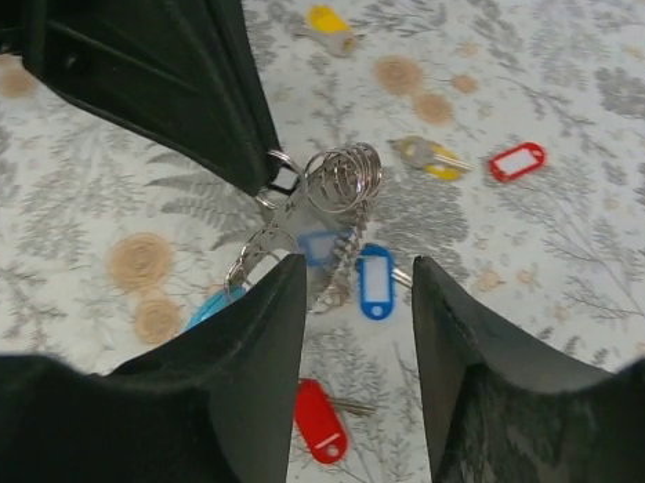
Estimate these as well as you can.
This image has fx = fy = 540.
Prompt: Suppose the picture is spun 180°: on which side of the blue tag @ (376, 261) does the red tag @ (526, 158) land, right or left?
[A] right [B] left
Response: B

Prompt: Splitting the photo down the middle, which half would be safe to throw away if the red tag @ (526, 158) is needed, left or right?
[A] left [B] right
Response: A

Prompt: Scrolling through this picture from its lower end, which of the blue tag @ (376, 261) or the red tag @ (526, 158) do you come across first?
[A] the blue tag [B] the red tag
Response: A

